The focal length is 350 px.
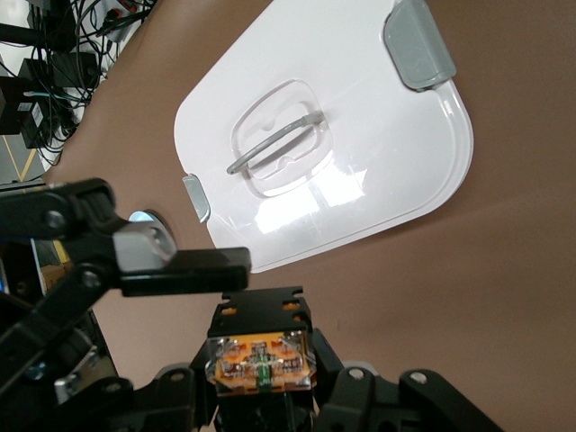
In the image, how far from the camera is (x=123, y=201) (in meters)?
0.890

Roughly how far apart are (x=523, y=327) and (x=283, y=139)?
1.112 feet

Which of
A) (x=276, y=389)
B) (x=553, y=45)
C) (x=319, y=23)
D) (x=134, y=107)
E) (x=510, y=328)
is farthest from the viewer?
(x=134, y=107)

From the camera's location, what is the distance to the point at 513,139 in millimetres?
356

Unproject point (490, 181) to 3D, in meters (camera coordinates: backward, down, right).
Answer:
(-0.377, -0.039, 0.219)

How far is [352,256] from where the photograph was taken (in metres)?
0.505

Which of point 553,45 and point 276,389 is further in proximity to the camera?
point 553,45

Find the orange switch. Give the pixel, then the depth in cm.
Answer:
[260,364], 11.1 cm

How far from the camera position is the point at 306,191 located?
0.352m

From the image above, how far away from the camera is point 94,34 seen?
2.435ft

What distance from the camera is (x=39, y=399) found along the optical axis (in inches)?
5.84

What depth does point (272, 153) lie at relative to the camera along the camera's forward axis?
367 mm

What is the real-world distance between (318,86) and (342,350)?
414 millimetres

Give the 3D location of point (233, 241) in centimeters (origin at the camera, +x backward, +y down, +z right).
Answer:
(-42.8, 3.0, -6.9)

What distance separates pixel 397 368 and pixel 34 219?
1.635 feet

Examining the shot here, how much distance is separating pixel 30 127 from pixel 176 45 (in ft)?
2.555

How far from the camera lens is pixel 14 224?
0.130 m

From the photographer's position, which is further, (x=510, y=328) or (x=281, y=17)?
(x=510, y=328)
